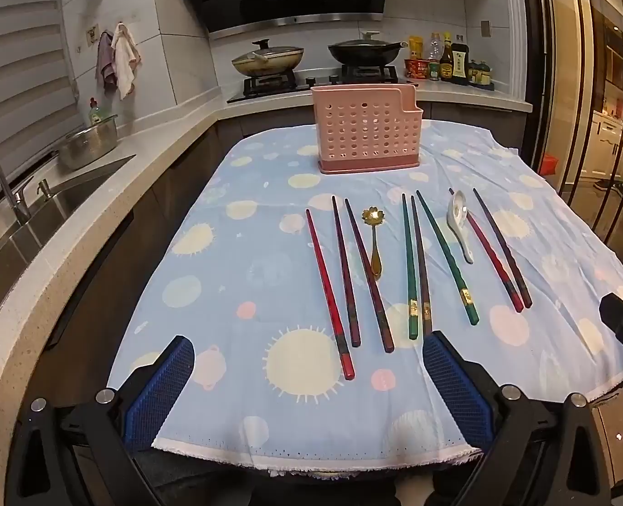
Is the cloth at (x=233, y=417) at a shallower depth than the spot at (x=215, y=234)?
yes
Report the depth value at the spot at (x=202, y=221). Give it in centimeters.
Its depth is about 38.9 cm.
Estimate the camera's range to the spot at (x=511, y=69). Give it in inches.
It's 32.6 in away.
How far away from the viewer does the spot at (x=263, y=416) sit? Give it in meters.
Estimated at 0.180 m.
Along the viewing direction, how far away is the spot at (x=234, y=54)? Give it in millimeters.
The depth is 1170 mm.
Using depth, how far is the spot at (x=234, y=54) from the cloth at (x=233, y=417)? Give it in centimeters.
157.2 cm or so.
